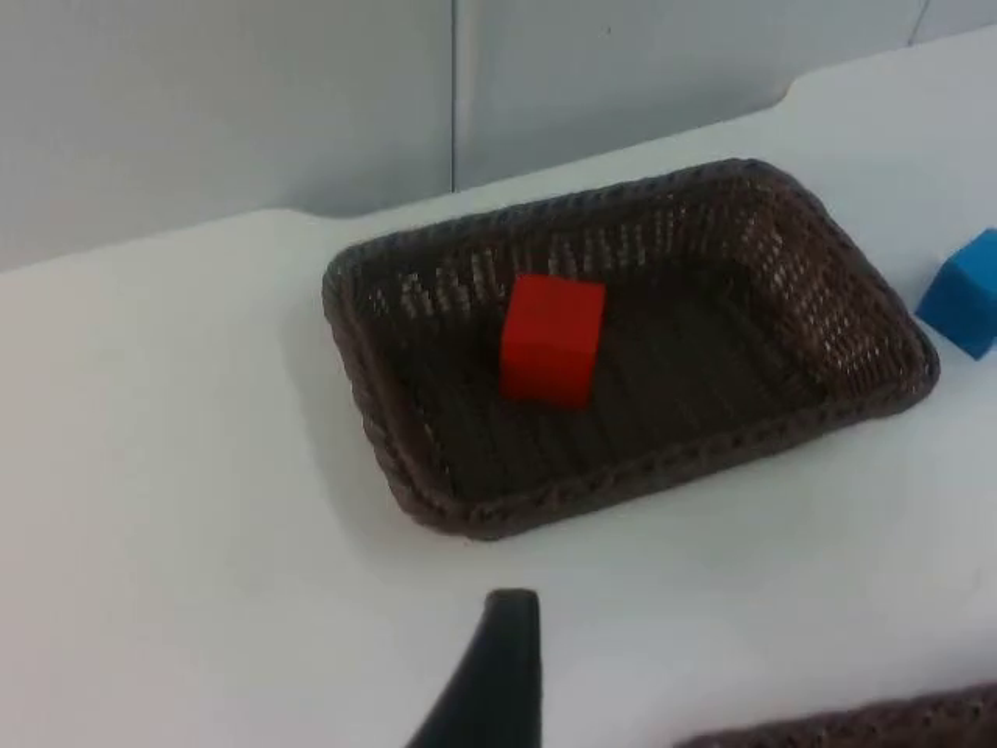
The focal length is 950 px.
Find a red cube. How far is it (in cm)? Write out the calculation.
Position in the image: (555, 312)
Endpoints: (540, 399), (560, 277)
Size in the image = √((560 − 540)² + (399 − 277)²) = 124 px
Real size ≈ 6.6 cm
Depth = focal length × real size ÷ size in the image = 950 × 6.6 ÷ 124 = 50.6 cm
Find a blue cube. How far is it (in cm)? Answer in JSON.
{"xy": [957, 307], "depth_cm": 57.7}
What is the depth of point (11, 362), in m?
0.550
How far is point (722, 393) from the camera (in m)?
0.540
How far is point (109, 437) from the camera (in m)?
0.523
